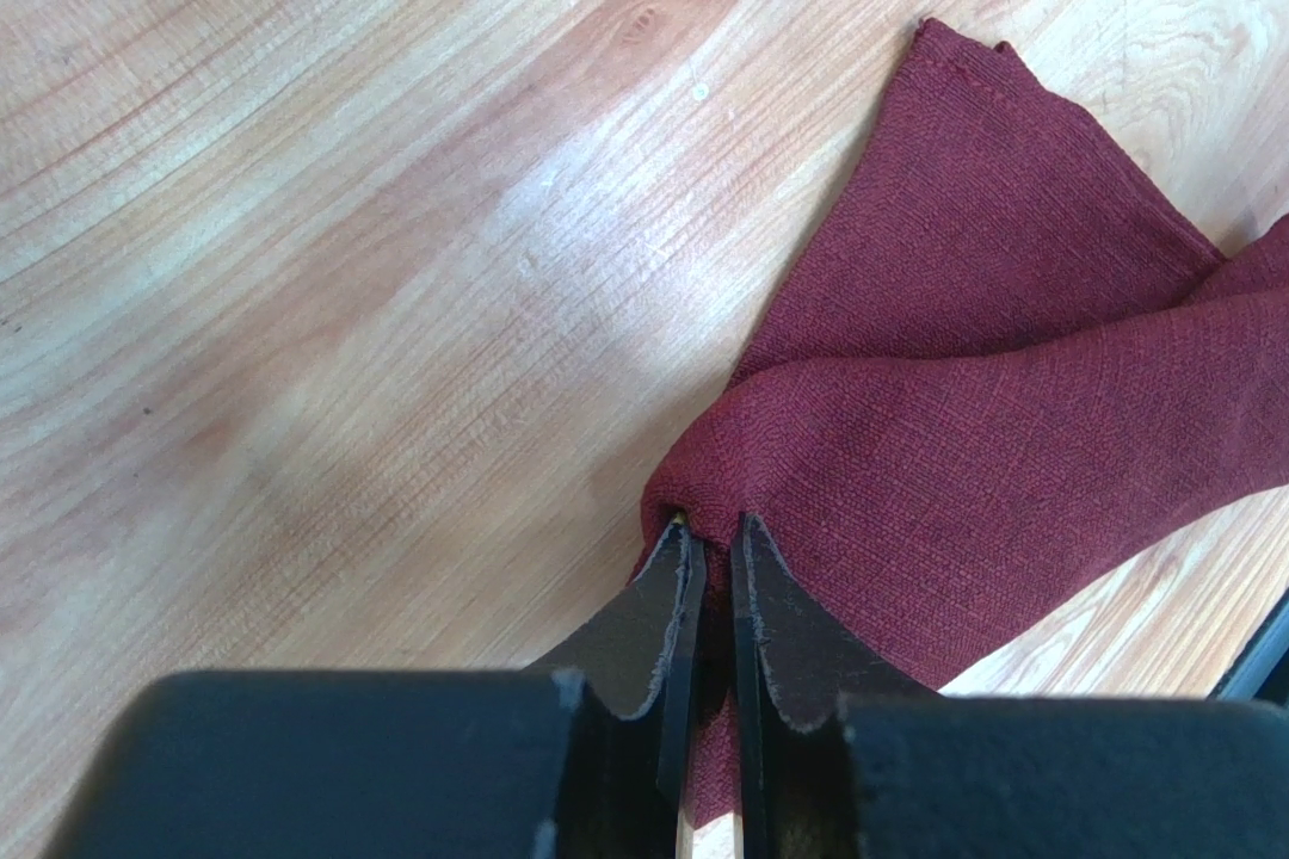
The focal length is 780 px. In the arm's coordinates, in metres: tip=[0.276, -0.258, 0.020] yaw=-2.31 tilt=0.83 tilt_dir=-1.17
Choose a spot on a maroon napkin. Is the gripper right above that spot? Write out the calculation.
Maroon napkin: pixel (1031, 379)
Spot straight below the gripper: (691, 518)
Error right in the image ≈ 0.072 m
Error up in the image ≈ 0.029 m
Image right, in the arm's axes = (cos(yaw), sin(yaw)) = (cos(-2.31), sin(-2.31)) = (-0.674, -0.739)
Image up, in the arm's axes = (-sin(yaw), cos(yaw)) = (0.739, -0.674)
Move = error right × image right + error up × image up = 0.072 × (-0.674, -0.739) + 0.029 × (0.739, -0.674) = (-0.027, -0.073) m
New position = tip + move = (0.276, -0.258) + (-0.027, -0.073) = (0.249, -0.331) m
Length of the move = √((-0.027)² + (-0.073)²) = 0.078 m
Lined up (within 0.02 m)? 0.078 ≥ 0.02, so no
